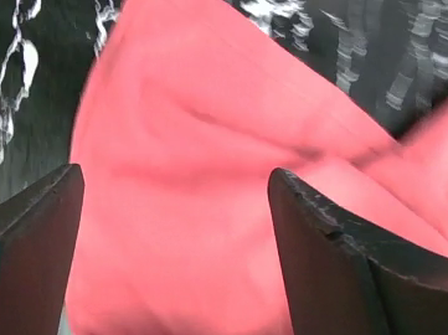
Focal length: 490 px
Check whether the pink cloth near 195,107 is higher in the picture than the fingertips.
Yes.

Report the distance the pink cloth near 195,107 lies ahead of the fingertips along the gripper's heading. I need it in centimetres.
Looks like 13.5 centimetres.

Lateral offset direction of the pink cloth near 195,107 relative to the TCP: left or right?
I'm going with right.

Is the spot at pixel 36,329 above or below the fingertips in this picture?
The spot at pixel 36,329 appears below the fingertips in the picture.

